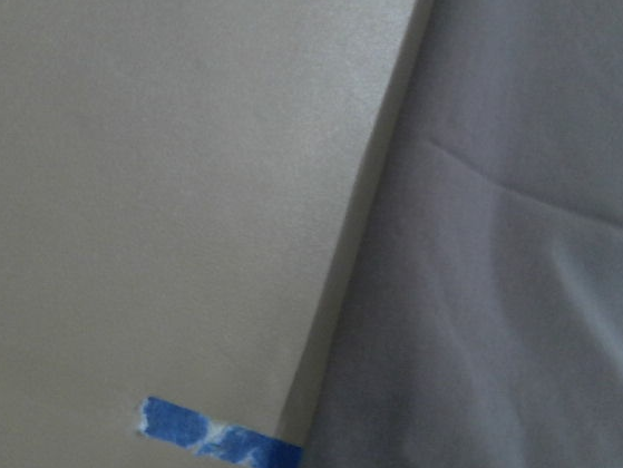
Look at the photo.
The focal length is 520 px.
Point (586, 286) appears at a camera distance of 20 cm.
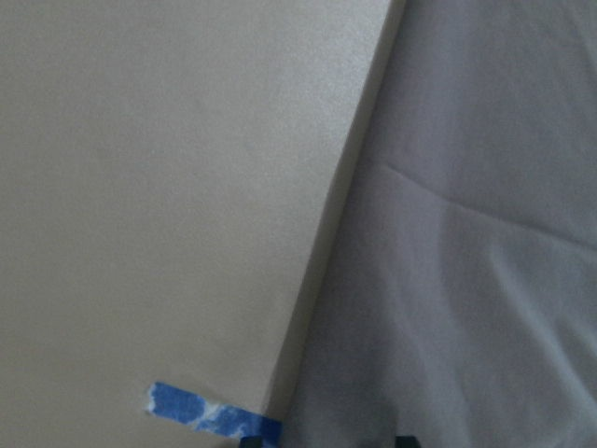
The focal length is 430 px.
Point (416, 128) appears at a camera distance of 18 cm.
